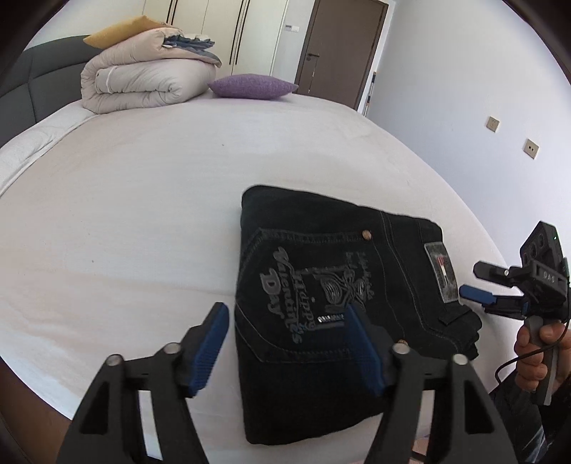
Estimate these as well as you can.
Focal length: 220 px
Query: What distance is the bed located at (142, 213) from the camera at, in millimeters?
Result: The estimated depth of the bed located at (142, 213) from the camera is 227 millimeters.
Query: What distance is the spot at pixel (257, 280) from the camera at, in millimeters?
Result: The estimated depth of the spot at pixel (257, 280) from the camera is 171 millimeters.
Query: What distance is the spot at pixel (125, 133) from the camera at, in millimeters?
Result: The estimated depth of the spot at pixel (125, 133) from the camera is 414 millimeters.
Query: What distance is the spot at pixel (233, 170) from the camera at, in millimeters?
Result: The estimated depth of the spot at pixel (233, 170) from the camera is 326 millimeters.
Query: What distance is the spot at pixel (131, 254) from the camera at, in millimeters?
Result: The estimated depth of the spot at pixel (131, 254) from the camera is 185 millimeters.
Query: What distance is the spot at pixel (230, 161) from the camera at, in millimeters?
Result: The estimated depth of the spot at pixel (230, 161) from the camera is 344 millimeters.
